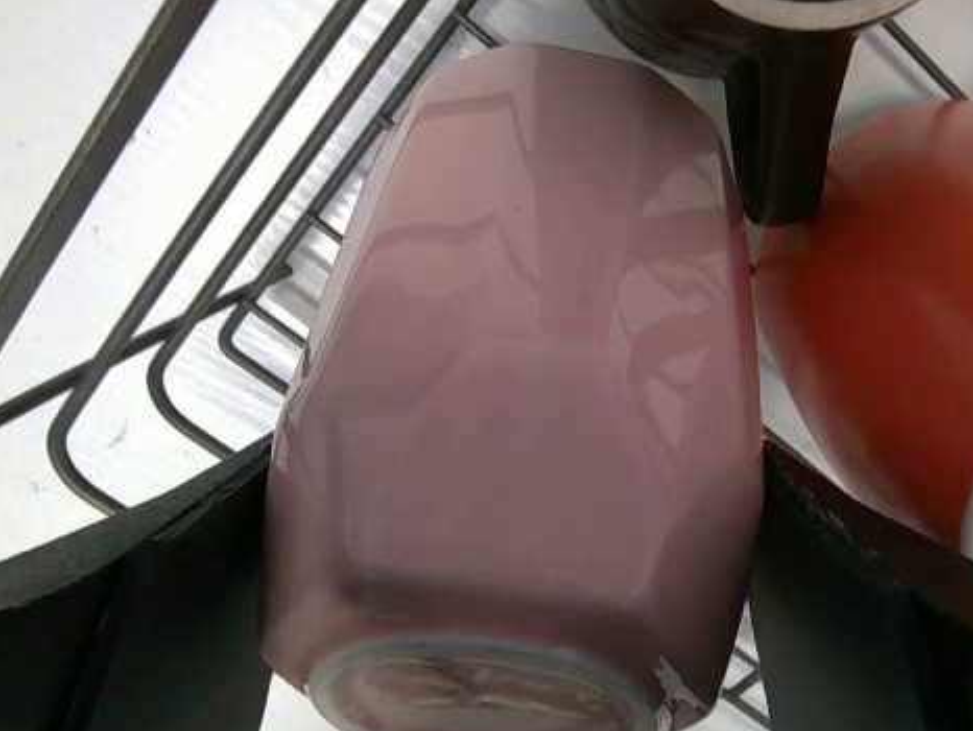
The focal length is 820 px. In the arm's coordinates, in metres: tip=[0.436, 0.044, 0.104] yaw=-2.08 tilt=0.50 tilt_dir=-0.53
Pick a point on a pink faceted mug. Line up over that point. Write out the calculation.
Pink faceted mug: at (514, 487)
Where the gripper would land: (524, 453)
Offset right in the image ≈ 0.000 m
Offset up in the image ≈ 0.018 m (measured in the arm's xy plane; from this camera angle, the point appears below the landing spot)
Image right, in the arm's axes = (cos(yaw), sin(yaw)) = (cos(-2.08), sin(-2.08)) = (-0.487, -0.873)
Image up, in the arm's axes = (-sin(yaw), cos(yaw)) = (0.873, -0.487)
Move = offset right × image right + offset up × image up = 0.000 × (-0.487, -0.873) + 0.018 × (0.873, -0.487) = (0.016, -0.009) m
New position = tip + move = (0.436, 0.044) + (0.016, -0.009) = (0.452, 0.035) m
Length of the move = √(0.016² + (-0.009)²) = 0.018 m
Lined up already (within 0.02 m)? 0.018 < 0.02, so yes
